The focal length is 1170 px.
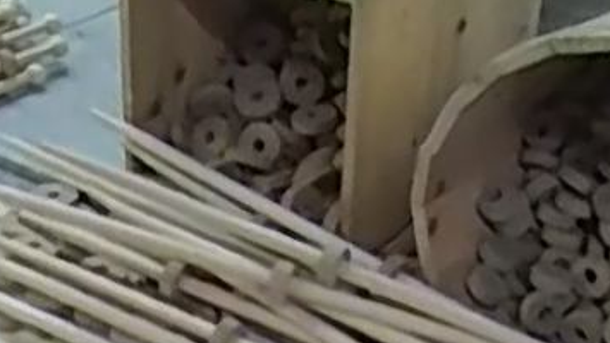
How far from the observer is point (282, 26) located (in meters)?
0.884

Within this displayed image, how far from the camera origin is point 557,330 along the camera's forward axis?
0.686 meters

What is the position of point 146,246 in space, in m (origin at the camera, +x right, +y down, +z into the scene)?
(-0.101, 0.048, 0.757)

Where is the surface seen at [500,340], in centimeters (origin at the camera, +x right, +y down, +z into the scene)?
(10.4, 8.9, 62.2)

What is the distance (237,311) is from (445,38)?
234mm

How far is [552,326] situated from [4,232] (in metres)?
0.368

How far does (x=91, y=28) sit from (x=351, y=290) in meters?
0.579

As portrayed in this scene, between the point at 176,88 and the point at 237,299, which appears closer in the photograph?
the point at 237,299

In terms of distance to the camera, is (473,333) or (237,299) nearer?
(473,333)

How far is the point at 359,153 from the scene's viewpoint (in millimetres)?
742

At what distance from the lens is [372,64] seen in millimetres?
708

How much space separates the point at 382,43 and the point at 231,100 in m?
0.227

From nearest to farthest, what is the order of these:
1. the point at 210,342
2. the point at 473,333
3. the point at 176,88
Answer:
the point at 473,333, the point at 210,342, the point at 176,88

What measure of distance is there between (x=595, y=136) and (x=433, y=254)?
14.1cm

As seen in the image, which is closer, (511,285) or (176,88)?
(511,285)

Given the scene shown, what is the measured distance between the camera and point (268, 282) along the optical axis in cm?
67.7

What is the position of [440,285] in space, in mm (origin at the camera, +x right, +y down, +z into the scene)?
(79, 67, 685)

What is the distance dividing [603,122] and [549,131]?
0.035 metres

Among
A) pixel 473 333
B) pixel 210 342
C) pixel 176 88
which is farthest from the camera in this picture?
pixel 176 88

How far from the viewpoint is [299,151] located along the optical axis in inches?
34.09

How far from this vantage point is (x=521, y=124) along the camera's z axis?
73.6cm

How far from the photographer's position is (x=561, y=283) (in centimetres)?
69.8

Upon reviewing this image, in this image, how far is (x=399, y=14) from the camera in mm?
716
